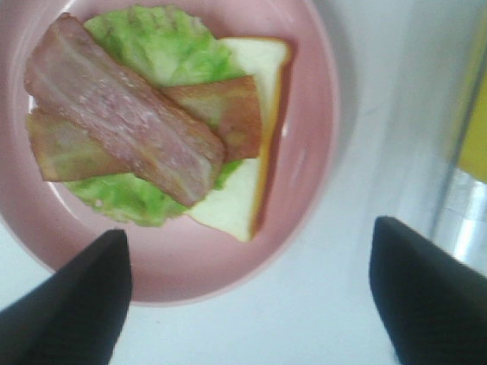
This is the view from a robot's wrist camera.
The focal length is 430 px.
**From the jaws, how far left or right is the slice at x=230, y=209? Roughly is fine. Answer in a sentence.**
The left-right offset of the slice at x=230, y=209 with respect to the end effector is 4 millimetres left.

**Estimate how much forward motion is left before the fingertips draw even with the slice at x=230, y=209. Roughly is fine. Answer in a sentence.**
The approach-axis offset between the TCP and the slice at x=230, y=209 is 103 millimetres.

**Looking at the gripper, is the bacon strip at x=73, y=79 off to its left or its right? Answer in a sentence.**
With the gripper as reference, the bacon strip at x=73, y=79 sits to the left.

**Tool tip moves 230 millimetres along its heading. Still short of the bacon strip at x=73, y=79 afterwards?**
no

